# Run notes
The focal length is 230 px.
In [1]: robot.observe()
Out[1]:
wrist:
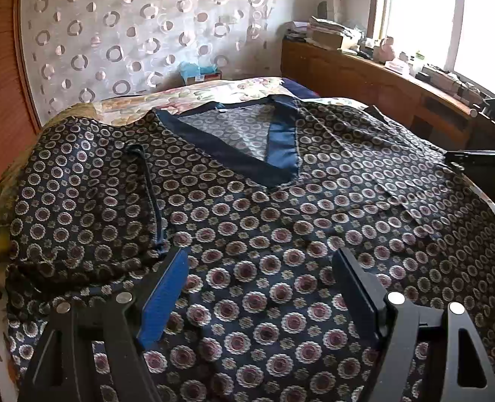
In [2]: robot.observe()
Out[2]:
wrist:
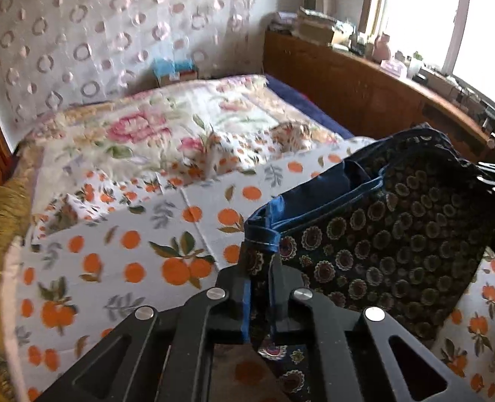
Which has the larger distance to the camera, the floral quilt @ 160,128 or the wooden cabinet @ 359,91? wooden cabinet
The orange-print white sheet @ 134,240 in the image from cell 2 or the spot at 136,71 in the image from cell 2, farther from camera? spot at 136,71 in the image from cell 2
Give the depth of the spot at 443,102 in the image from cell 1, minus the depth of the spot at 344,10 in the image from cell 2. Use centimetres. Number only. -42.7
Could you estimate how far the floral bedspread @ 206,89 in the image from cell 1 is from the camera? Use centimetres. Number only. 120.3
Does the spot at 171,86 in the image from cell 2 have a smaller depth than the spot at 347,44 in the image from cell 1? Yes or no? yes
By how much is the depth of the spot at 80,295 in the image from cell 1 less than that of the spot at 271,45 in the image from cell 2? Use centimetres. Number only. 155.3
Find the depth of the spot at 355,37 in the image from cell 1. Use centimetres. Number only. 134.4
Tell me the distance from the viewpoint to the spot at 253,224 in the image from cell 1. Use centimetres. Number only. 19.8
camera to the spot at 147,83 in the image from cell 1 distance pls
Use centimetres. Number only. 165.4
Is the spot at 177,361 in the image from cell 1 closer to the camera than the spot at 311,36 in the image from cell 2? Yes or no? yes
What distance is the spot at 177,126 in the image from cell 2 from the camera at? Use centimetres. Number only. 85.7
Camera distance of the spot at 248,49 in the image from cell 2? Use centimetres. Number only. 172.7
